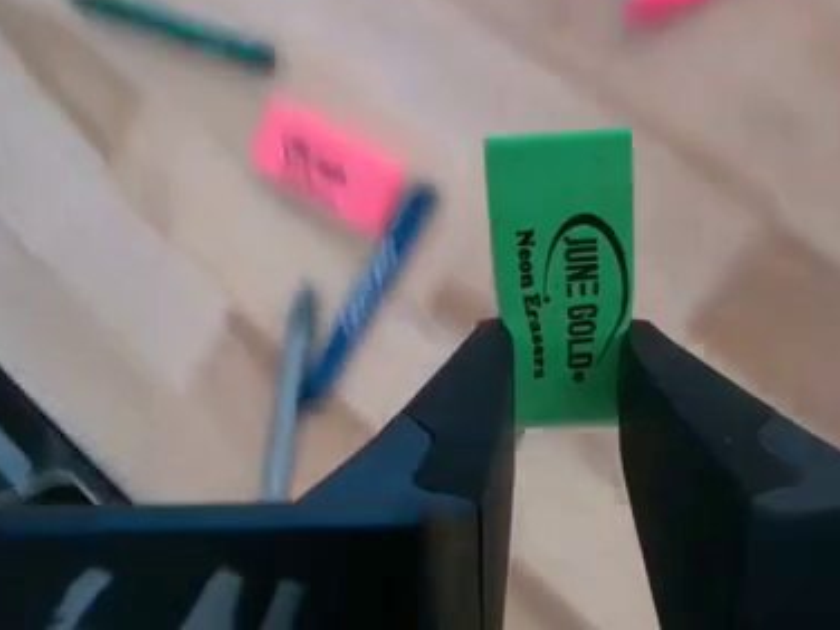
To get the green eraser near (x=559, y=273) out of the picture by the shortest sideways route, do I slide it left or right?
right

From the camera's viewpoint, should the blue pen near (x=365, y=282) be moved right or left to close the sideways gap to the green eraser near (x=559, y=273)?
right

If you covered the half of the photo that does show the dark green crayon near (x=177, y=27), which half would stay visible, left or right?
right

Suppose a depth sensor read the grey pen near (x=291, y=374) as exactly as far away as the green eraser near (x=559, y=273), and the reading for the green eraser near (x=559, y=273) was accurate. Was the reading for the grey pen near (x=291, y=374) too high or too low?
too low

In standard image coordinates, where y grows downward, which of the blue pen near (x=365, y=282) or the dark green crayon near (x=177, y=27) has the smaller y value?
the dark green crayon

